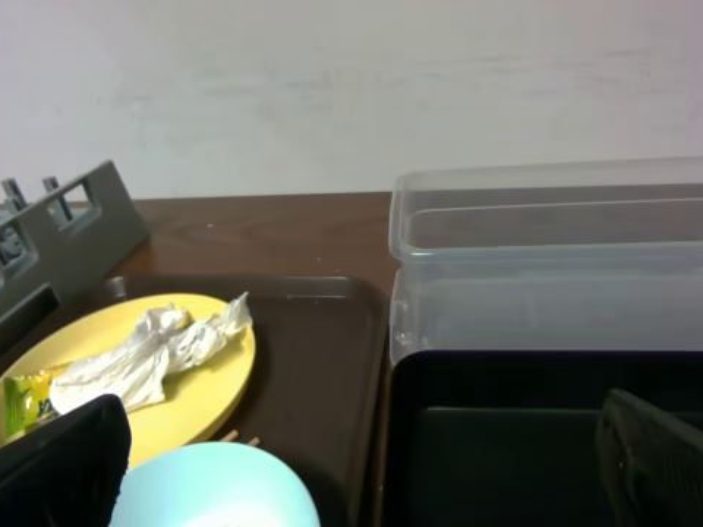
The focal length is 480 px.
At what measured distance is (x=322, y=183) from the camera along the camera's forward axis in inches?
25.01

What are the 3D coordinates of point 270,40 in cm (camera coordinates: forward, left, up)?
(55.2, 9.5, 26.1)

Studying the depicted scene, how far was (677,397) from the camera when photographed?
0.283 metres

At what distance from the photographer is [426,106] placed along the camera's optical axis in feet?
1.849

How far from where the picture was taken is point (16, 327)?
398 millimetres

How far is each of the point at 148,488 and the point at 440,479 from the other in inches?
6.07

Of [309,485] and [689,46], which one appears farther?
[689,46]

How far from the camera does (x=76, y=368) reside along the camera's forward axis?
0.319 metres

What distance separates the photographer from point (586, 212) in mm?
381

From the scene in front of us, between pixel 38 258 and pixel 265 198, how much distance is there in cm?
28.8

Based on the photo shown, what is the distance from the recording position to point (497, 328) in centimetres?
35.0

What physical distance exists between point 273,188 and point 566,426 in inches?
18.80

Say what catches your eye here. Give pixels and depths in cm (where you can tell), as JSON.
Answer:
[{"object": "clear tub", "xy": [607, 264]}, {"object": "blue bowl", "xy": [218, 491], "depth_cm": 24.6}]

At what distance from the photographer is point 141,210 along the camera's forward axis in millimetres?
652

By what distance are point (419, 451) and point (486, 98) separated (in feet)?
1.379

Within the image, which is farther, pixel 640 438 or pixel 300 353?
pixel 300 353

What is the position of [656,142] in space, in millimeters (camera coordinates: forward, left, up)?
(545, -354, 140)

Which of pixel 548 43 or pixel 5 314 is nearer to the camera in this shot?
pixel 5 314
